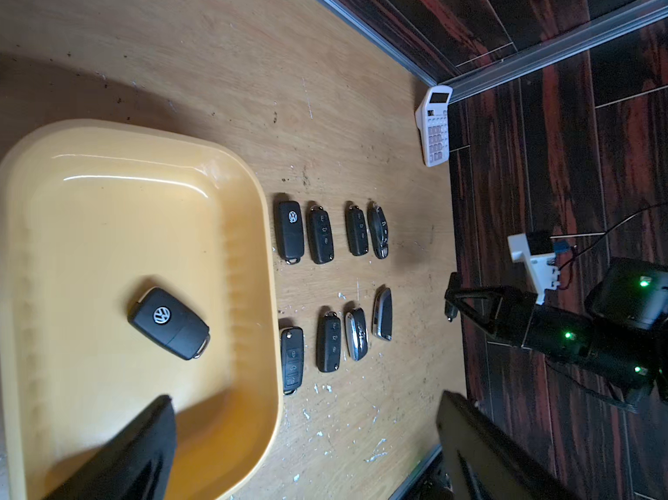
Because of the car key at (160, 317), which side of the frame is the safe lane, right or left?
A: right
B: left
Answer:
A
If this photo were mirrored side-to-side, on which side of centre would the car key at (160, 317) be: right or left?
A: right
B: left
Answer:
A
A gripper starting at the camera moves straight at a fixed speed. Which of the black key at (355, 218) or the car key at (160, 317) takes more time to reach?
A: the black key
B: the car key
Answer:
A
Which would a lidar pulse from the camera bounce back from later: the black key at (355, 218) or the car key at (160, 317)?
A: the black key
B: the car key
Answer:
A
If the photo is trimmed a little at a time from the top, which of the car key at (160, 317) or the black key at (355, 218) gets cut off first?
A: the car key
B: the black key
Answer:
B
